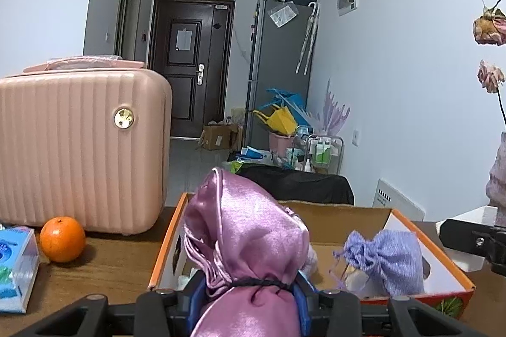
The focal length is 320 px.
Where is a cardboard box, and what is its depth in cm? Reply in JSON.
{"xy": [330, 226], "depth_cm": 47.8}
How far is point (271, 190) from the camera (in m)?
1.254
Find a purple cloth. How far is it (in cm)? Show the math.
Pixel: (238, 232)
Edges: (198, 267), (298, 269)
Size in pixels = sqrt((298 - 198)^2 + (269 - 267)^2) = 100 px
Real size: about 4.1 cm
Distance from the camera = focal length * real size / size in pixels = 320 * 4.1 / 100 = 13.1 cm
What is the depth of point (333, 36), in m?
2.213
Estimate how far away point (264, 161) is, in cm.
280.4
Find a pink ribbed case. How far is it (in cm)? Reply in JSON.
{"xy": [55, 155], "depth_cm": 37.1}
